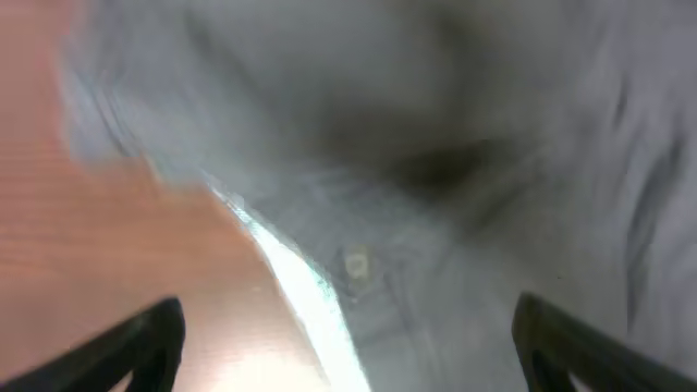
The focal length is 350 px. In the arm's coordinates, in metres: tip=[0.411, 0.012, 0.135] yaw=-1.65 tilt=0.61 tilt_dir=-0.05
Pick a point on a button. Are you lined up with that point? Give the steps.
Button: at (356, 265)
Spot straight below the gripper: (350, 286)
Gap right in the picture ≈ 0.004 m
Gap up in the picture ≈ 0.014 m
Picture right, in the arm's axes = (cos(yaw), sin(yaw)) = (cos(-1.65), sin(-1.65)) = (-0.079, -0.997)
Picture up, in the arm's axes = (-sin(yaw), cos(yaw)) = (0.997, -0.079)
Move = gap right · picture right + gap up · picture up = 0.004 · (-0.079, -0.997) + 0.014 · (0.997, -0.079) = (0.014, -0.005) m
Goal = tip + move = (0.411, 0.012) + (0.014, -0.005) = (0.425, 0.007) m
Length of the move = √(0.014² + (-0.005)²) = 0.015 m
Lined up (within 0.02 m)? 0.015 < 0.02, so yes
